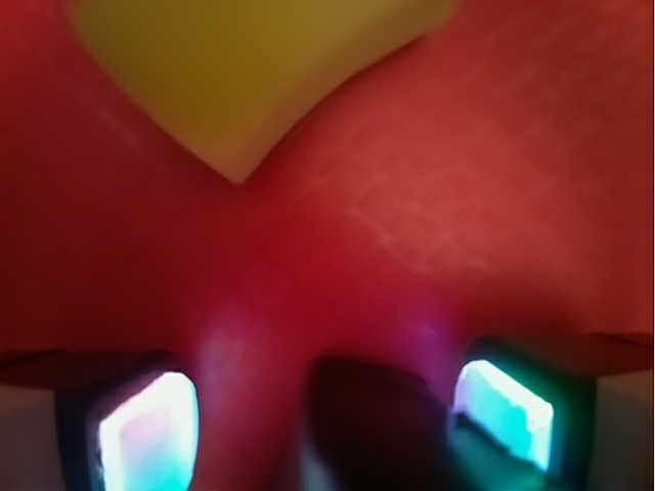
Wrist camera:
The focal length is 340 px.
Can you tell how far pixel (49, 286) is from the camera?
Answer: Looks like 8.3 cm.
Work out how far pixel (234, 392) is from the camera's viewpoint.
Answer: Estimated at 8.5 cm.
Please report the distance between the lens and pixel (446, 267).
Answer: 8.4 cm from the camera.
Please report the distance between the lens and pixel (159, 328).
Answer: Roughly 8.4 cm.
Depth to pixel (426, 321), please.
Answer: Somewhere near 8.5 cm.
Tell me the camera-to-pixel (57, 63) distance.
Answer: Its depth is about 7.9 cm.
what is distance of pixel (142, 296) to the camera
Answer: Roughly 8.4 cm from the viewpoint.
